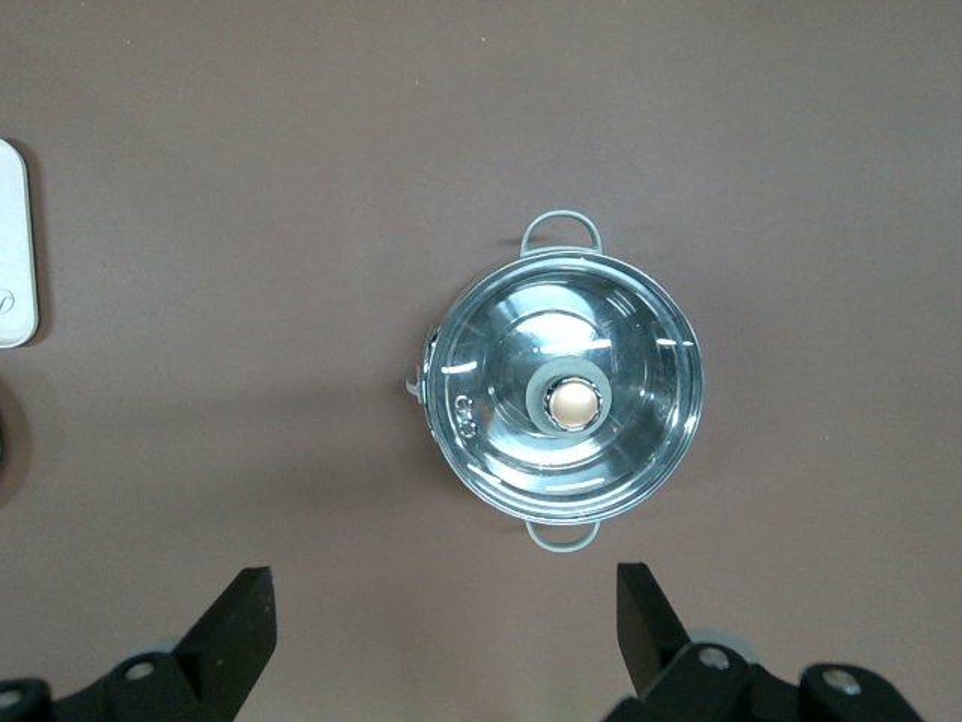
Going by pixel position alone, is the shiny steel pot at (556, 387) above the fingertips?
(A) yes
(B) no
A
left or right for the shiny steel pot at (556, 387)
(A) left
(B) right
B
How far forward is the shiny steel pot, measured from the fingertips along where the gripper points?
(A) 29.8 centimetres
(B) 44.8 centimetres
A
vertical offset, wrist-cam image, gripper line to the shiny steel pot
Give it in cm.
0.6 centimetres up
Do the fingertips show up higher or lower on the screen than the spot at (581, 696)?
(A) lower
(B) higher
B
